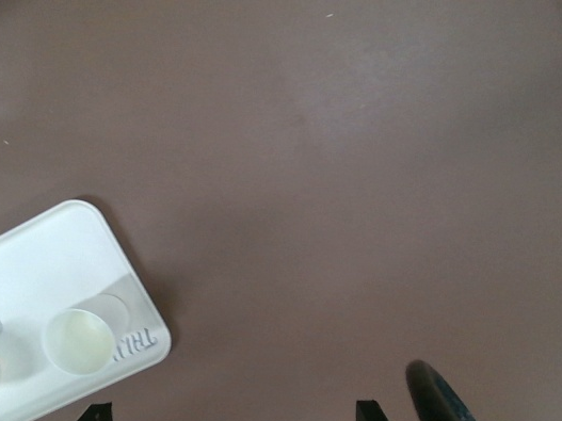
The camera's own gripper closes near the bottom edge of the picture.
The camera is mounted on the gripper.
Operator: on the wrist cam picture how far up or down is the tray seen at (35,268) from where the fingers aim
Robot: Up by 9 mm
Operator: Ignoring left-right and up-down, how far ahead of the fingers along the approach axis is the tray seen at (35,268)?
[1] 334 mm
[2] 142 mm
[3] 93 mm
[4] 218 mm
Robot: [1]
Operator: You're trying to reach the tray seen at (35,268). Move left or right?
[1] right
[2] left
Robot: [2]
